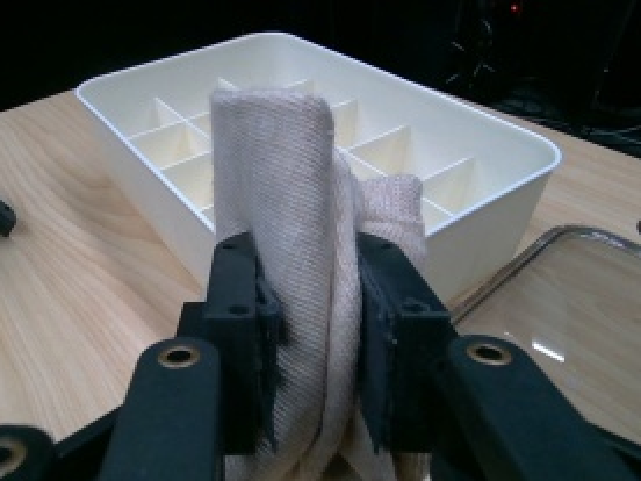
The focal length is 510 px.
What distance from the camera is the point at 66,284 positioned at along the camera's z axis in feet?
1.02

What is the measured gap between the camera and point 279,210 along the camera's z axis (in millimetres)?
84

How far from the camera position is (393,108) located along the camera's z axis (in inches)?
15.09

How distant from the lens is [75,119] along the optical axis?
49.4 centimetres

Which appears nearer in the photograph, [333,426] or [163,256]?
[333,426]

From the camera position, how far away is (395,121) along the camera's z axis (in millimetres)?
387

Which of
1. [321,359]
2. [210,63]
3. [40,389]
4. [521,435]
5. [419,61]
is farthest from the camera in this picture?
[419,61]

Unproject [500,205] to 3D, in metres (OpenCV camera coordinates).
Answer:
(0.089, -0.018, 0.266)

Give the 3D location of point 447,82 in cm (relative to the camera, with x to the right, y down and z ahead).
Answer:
(41.2, -52.3, 172.7)

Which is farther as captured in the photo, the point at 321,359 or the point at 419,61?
the point at 419,61

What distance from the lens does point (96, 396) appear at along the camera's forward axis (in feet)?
0.82

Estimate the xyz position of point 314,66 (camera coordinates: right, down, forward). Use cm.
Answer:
(-0.6, -15.1, 44.0)

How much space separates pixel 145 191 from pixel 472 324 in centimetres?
21.3

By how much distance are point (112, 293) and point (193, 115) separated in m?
0.20

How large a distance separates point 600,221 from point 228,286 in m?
0.36

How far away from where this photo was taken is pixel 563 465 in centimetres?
5.1

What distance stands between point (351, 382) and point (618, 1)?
193.1 centimetres

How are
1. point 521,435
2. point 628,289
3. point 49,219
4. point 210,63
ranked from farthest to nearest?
point 210,63 > point 49,219 > point 628,289 > point 521,435

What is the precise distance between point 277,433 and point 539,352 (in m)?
0.24

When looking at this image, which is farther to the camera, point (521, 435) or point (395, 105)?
point (395, 105)

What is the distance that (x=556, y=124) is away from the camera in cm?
185.8

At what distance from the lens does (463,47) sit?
1.73 metres

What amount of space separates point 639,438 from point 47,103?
1.905 feet
